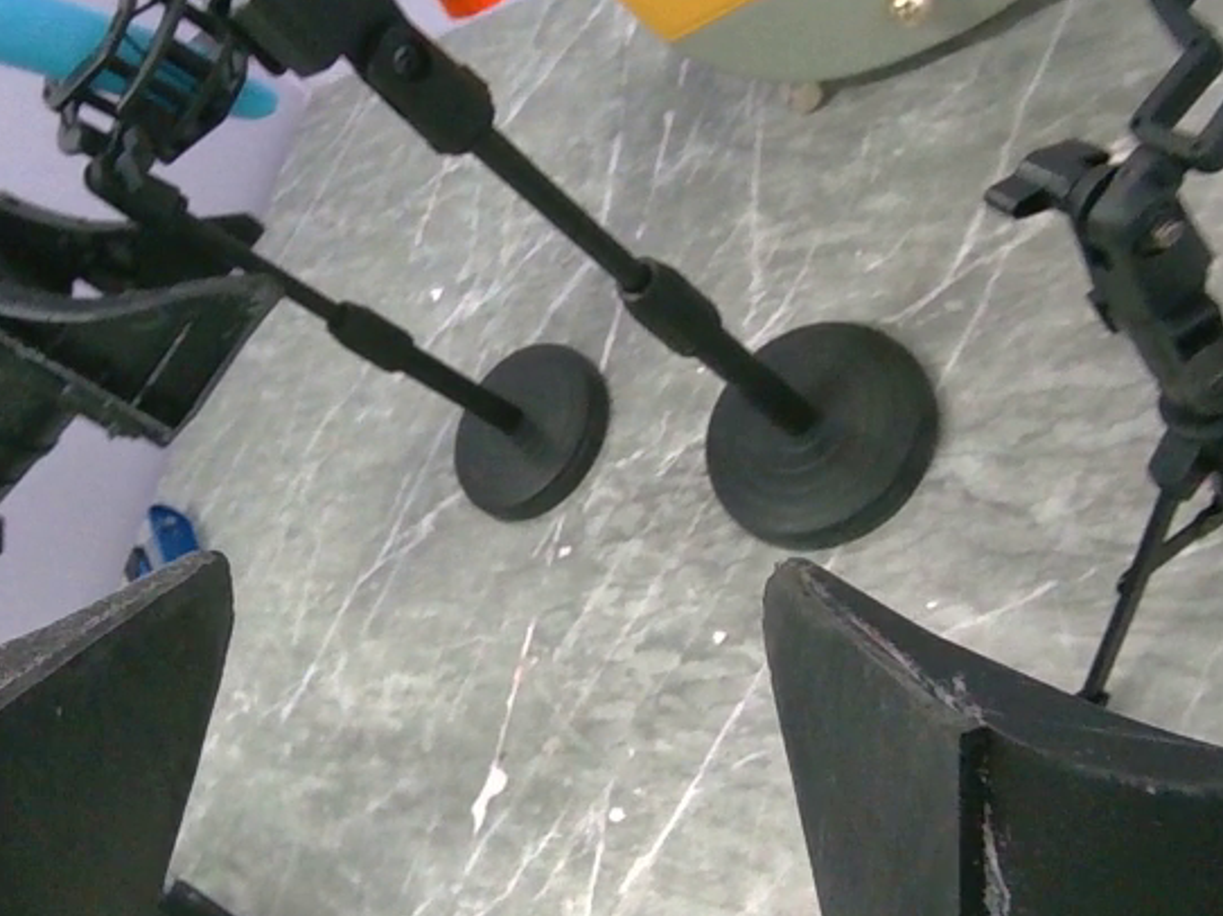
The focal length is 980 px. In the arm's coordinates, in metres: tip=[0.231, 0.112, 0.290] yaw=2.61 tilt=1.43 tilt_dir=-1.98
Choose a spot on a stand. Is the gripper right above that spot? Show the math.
Stand: at (1147, 244)
Spot straight below the gripper: (1070, 813)
Offset right in the picture ≈ 0.089 m
Offset up in the picture ≈ 0.079 m
Picture right, in the arm's axes = (cos(yaw), sin(yaw)) = (cos(2.61), sin(2.61)) = (-0.862, 0.507)
Picture up, in the arm's axes = (-sin(yaw), cos(yaw)) = (-0.507, -0.862)
Move = offset right · picture right + offset up · picture up = 0.089 · (-0.862, 0.507) + 0.079 · (-0.507, -0.862) = (-0.117, -0.023) m
Goal = tip + move = (0.231, 0.112) + (-0.117, -0.023) = (0.114, 0.089) m
Distance to move = √((-0.117)² + (-0.023)²) = 0.119 m
Lined up (within 0.02 m)? 0.119 ≥ 0.02, so no
